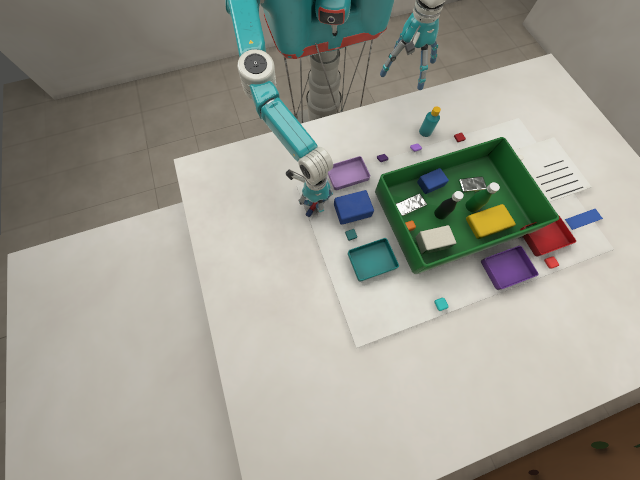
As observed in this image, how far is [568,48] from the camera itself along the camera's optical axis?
6.723 ft

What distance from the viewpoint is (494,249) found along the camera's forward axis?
88.9 cm

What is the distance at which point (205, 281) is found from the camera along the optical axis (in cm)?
85.9

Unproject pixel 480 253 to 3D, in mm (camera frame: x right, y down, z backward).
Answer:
(504, 42, -885)

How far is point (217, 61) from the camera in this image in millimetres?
2160

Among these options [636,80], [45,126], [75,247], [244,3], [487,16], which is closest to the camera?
[244,3]

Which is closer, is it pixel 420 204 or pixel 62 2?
pixel 420 204

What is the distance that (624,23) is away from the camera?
1.728m

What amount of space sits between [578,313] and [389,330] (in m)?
0.566

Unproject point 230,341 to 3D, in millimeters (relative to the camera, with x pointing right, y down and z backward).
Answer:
(-255, 289, -803)

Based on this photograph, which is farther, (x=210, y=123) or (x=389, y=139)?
(x=210, y=123)

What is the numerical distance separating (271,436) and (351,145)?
0.932 m

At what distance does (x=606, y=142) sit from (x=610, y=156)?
0.199ft

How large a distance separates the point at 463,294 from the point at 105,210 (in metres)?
2.007

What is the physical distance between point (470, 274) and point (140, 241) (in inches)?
44.55

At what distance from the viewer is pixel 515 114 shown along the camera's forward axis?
1.073 m

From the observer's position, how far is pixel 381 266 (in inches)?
34.09

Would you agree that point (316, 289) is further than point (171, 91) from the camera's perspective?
No

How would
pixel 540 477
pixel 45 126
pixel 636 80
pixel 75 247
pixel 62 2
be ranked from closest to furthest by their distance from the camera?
1. pixel 75 247
2. pixel 540 477
3. pixel 62 2
4. pixel 636 80
5. pixel 45 126

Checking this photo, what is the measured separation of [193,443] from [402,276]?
0.788 meters

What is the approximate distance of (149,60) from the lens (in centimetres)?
200.4

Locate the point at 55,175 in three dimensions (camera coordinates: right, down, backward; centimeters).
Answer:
(-171.5, -41.8, -182.7)

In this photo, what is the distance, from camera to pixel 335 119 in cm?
106.2
